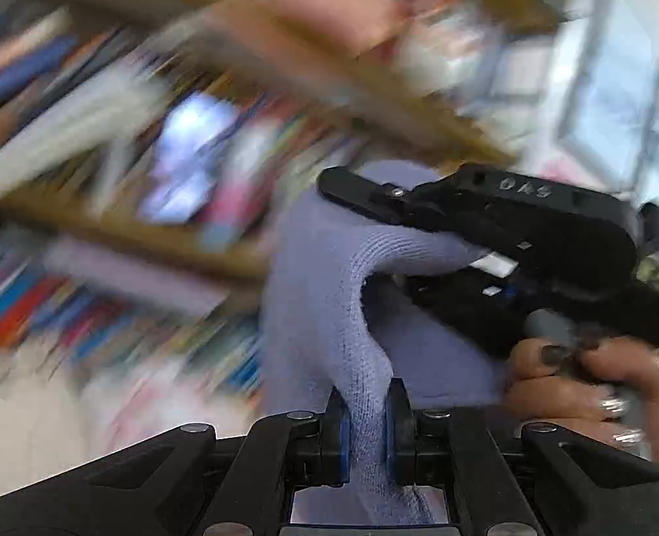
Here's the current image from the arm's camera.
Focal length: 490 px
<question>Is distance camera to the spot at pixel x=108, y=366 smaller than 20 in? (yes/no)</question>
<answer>No</answer>
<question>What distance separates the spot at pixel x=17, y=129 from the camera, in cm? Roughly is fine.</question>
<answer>47 cm</answer>
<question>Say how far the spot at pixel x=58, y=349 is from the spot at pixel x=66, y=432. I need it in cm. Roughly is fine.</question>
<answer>11 cm</answer>
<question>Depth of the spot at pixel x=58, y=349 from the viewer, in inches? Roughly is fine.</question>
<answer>22 in</answer>
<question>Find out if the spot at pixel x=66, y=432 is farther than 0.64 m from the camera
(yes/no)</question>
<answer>No</answer>
